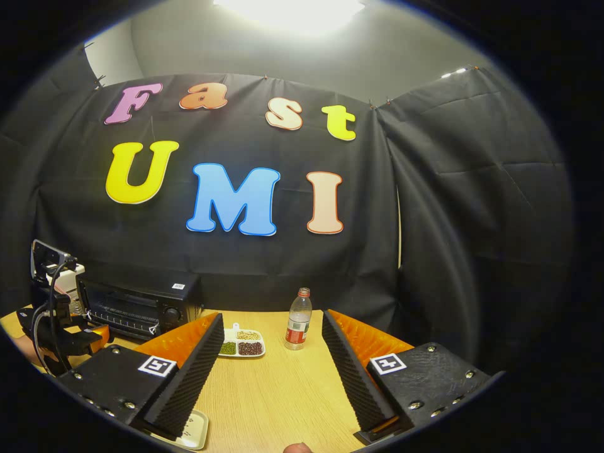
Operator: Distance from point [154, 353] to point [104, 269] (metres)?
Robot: About 0.607 metres.
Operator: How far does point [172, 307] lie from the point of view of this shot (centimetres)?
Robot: About 35.1 centimetres.
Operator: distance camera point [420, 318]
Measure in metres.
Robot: About 0.774 metres.
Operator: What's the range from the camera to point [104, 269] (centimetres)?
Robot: About 37.3 centimetres.
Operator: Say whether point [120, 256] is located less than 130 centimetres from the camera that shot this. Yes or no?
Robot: Yes.
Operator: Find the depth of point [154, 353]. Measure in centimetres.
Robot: About 6.3 centimetres.
